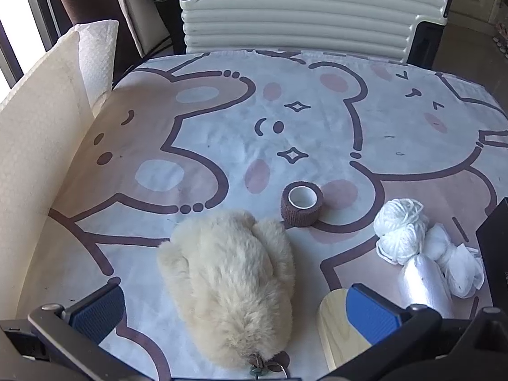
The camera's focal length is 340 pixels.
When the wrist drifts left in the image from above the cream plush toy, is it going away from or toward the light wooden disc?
away from
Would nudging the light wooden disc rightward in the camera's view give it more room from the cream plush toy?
yes
